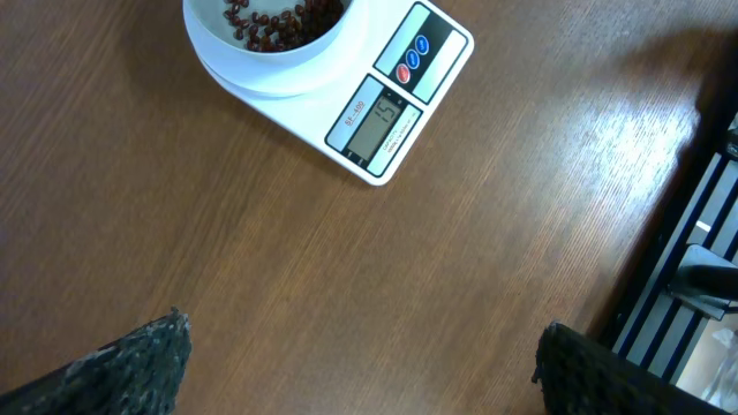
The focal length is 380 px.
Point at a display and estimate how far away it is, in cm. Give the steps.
Position in the image: (385, 111)
Edge pixels: (357, 154), (391, 101)
Size in the image = √((391 - 357)² + (154 - 101)²) = 63 px
Physical size ≈ 5.2 cm
Depth = focal length · physical size / size in the image = 380 · 5.2 / 63 = 31.4 cm
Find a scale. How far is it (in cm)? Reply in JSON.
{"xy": [352, 97], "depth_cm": 30.4}
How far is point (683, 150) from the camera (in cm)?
33.0
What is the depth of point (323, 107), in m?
0.302
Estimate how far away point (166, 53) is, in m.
0.325
